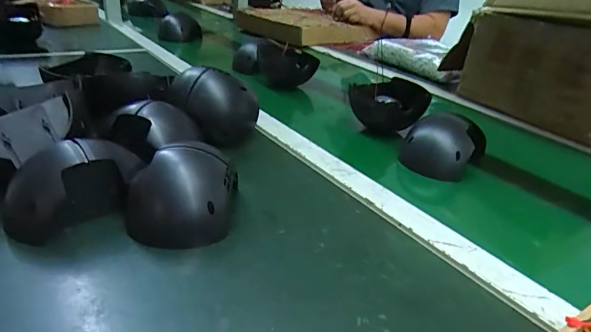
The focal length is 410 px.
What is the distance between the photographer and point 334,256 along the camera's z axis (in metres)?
0.374

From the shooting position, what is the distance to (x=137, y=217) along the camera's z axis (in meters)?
0.376

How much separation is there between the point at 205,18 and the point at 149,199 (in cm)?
120.7

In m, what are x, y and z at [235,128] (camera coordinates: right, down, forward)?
(-0.079, -0.050, 0.551)

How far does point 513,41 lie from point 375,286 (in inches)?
23.87

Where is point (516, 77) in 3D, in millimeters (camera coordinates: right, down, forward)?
(412, -164, 767)

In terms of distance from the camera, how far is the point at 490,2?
2.628ft

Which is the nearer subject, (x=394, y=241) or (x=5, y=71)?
(x=394, y=241)

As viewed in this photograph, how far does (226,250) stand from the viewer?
1.235 ft

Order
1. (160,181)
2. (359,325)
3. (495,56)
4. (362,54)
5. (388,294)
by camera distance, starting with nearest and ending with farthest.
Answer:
(359,325) → (388,294) → (160,181) → (495,56) → (362,54)

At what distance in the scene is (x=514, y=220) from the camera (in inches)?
28.48

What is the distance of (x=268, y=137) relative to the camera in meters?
0.591

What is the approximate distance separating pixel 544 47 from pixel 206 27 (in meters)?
1.062

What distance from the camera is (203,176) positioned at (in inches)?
15.39

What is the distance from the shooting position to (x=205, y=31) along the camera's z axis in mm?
1433

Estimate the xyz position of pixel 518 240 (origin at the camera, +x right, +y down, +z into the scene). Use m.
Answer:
(0.401, 0.134, 0.739)

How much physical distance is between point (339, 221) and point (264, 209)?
8.1cm

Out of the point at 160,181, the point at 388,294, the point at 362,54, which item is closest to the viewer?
the point at 388,294

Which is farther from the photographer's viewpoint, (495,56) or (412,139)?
(495,56)

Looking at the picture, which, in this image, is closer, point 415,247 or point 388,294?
point 388,294

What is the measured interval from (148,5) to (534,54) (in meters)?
1.084

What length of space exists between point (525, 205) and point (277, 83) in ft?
1.643

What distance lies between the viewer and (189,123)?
49.9cm
